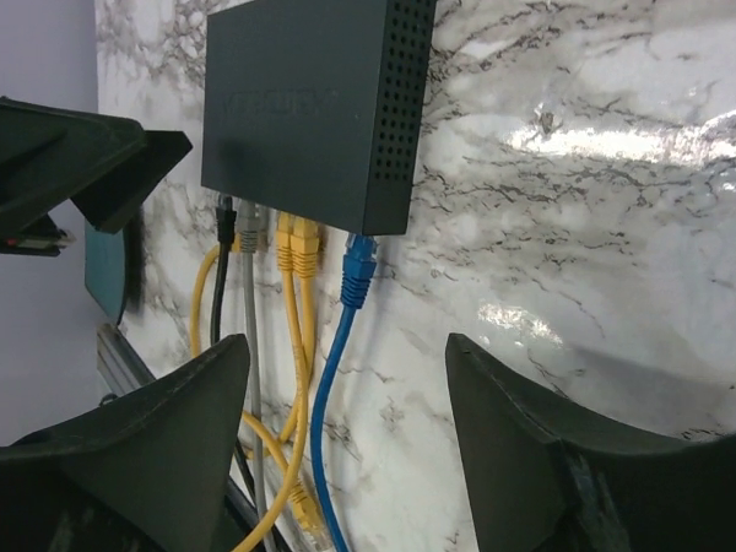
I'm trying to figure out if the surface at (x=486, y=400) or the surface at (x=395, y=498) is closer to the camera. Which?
Pretty sure it's the surface at (x=486, y=400).
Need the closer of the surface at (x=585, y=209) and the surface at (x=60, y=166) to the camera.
The surface at (x=585, y=209), by the look of it.
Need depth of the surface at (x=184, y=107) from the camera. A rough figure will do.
I'd say 381 mm.
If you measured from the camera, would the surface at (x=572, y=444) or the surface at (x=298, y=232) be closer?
It looks like the surface at (x=572, y=444) is nearer.
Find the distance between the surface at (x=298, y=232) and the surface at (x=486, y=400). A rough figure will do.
Looks like 158 mm.
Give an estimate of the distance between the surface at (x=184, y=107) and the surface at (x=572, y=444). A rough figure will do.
My estimate is 393 mm.
